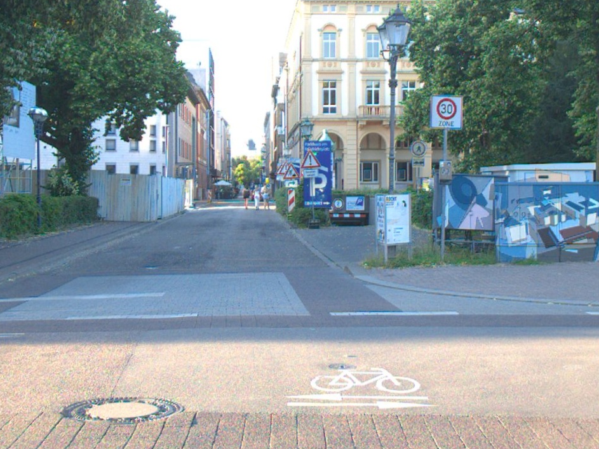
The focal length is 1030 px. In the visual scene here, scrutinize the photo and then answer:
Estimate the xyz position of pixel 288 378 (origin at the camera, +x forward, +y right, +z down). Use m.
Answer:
(7.42, -0.08, 1.05)

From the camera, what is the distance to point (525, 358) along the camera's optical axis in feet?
27.1

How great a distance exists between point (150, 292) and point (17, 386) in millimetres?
6983

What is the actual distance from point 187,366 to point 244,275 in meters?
8.79

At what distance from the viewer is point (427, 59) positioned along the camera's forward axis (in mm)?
52811

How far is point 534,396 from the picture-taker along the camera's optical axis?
6.93m

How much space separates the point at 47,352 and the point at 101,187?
37.3 m

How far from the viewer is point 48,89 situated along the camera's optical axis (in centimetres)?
4374

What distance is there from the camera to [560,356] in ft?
27.3

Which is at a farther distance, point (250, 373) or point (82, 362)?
point (82, 362)

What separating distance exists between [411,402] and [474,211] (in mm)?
13284

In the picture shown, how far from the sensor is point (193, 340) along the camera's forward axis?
30.3 ft

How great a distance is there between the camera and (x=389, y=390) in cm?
700

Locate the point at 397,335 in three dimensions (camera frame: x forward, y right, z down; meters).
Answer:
(9.54, 0.91, 0.97)

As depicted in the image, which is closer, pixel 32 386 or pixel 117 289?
pixel 32 386

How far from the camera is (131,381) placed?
7.35 m

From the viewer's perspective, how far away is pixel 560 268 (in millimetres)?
16501

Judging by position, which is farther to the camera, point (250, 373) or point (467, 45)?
point (467, 45)

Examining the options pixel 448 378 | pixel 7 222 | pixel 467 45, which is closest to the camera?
pixel 448 378

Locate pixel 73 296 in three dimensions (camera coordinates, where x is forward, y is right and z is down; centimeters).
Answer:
(1394, -307, 93)

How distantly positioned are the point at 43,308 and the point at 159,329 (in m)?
2.74

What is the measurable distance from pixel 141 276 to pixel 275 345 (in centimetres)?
872

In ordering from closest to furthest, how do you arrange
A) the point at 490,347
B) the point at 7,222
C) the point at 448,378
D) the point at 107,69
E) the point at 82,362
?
1. the point at 448,378
2. the point at 82,362
3. the point at 490,347
4. the point at 7,222
5. the point at 107,69
